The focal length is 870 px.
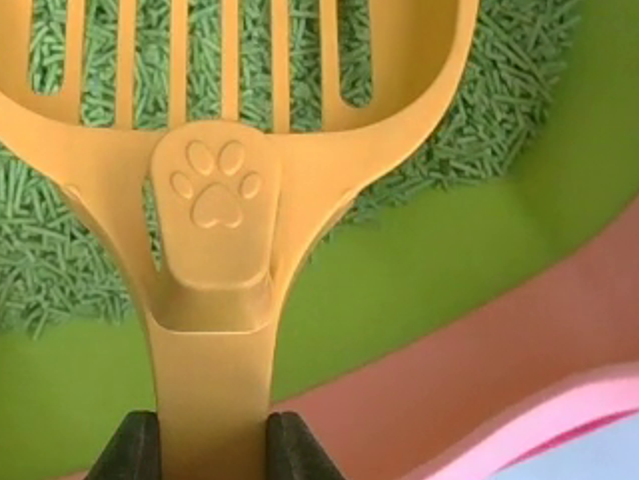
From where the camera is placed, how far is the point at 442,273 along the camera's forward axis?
0.27 m

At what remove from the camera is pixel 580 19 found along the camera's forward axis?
260 mm

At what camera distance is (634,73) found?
0.24m

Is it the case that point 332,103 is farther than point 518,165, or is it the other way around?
point 518,165

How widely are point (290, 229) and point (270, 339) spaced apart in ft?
0.06

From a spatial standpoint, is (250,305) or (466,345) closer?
(250,305)

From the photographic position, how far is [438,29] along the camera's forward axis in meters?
0.17

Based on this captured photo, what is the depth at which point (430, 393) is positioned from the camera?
0.709 ft

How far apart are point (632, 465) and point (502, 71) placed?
0.20 m

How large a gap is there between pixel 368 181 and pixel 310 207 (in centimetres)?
1.3

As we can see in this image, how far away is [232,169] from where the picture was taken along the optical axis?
0.13m

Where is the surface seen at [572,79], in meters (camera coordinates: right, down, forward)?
(0.072, -0.046, 0.265)

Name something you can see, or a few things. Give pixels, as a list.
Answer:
- scoop (200, 21)

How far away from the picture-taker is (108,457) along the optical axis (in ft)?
0.37

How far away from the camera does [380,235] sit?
28.5 centimetres

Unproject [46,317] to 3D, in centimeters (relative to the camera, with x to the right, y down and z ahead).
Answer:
(-8.8, 2.5, 27.3)

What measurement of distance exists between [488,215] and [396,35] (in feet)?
0.33
